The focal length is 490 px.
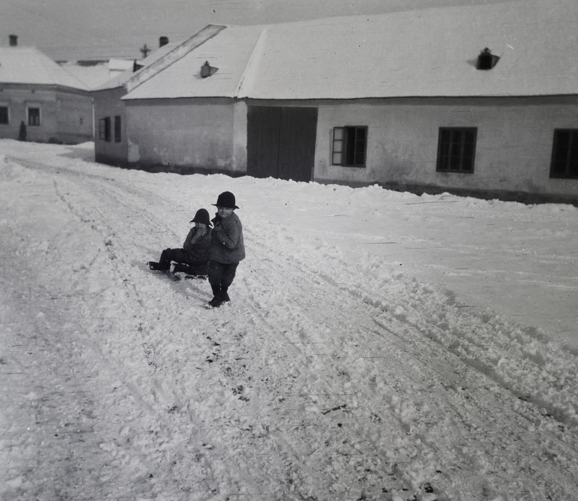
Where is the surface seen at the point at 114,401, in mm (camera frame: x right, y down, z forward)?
(-1288, 1113, 3615)

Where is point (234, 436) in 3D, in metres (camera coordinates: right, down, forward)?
(-0.36, 1.24, 3.26)

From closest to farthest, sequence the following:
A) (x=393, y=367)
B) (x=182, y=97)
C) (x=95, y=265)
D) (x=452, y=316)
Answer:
(x=393, y=367)
(x=452, y=316)
(x=95, y=265)
(x=182, y=97)

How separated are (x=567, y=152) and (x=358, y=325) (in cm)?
1231

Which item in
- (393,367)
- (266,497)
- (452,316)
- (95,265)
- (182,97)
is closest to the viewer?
(266,497)

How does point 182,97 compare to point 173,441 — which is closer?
point 173,441

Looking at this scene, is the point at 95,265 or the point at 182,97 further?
the point at 182,97

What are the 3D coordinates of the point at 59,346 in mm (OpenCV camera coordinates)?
(-2111, 884, 4500)

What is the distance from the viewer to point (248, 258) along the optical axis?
25.7ft

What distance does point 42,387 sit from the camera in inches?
149

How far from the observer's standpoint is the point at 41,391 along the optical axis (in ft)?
12.2

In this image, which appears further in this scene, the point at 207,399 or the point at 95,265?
the point at 95,265

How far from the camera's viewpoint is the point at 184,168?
20.1 m

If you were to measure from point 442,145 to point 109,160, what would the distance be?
1532cm

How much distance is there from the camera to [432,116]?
15.7 meters

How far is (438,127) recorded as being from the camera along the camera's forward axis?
1572 cm

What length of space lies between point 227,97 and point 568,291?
14666mm

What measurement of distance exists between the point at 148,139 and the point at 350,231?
1354 cm

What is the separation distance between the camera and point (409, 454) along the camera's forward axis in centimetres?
314

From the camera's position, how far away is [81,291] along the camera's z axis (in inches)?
238

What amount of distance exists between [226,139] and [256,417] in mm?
16340

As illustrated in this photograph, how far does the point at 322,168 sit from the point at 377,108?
280 centimetres

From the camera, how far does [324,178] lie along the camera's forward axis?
17734 mm
